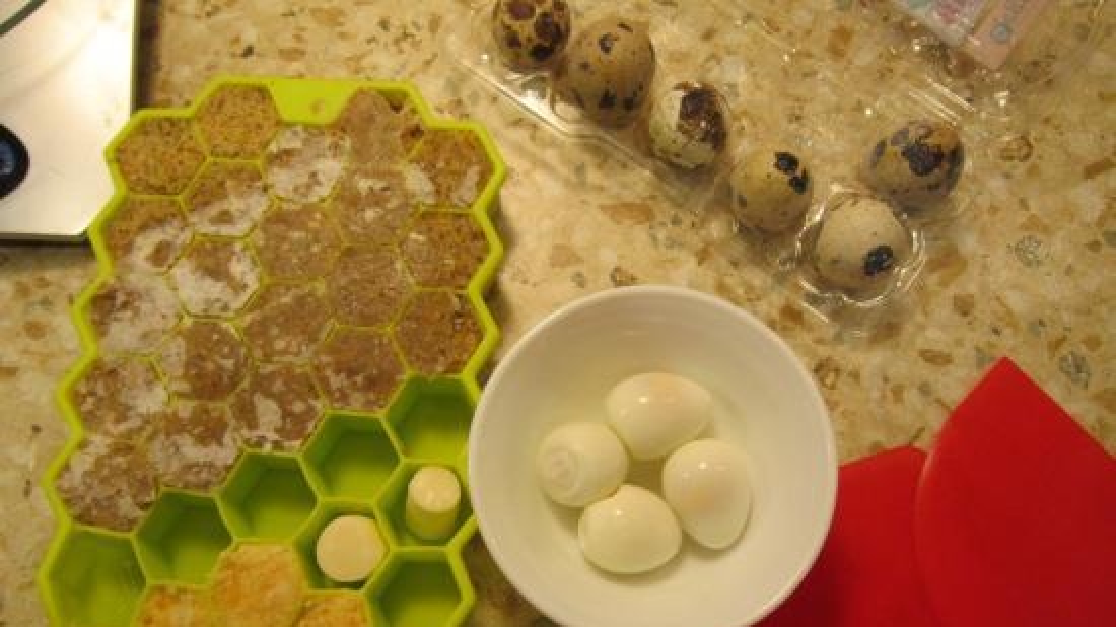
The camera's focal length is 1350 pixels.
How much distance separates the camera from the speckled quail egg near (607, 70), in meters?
0.394 m

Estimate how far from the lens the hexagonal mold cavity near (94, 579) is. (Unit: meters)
0.378 m

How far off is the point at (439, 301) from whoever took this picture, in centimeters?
38.2 cm

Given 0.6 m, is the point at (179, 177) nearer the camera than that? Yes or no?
yes

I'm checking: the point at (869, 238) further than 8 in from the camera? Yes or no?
yes

